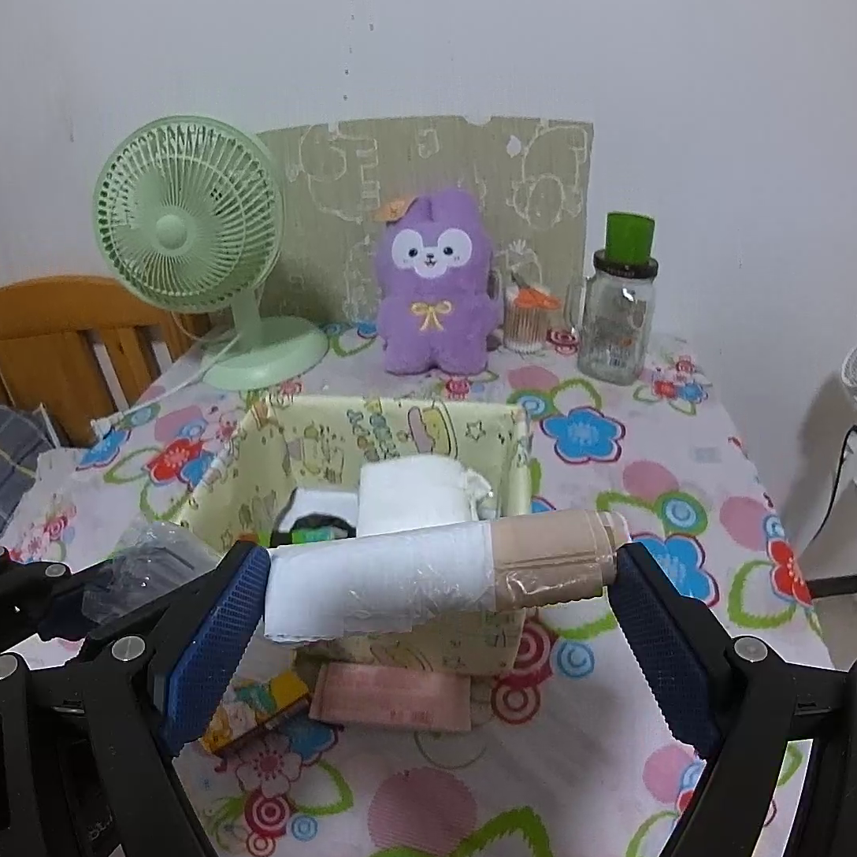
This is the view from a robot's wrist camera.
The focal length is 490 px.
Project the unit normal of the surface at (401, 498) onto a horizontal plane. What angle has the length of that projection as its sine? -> About 3°
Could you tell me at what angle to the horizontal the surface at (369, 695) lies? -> About 2°
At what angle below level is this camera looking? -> About 37°
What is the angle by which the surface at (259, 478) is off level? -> About 85°
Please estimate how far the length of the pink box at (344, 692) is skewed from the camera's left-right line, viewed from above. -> About 3°
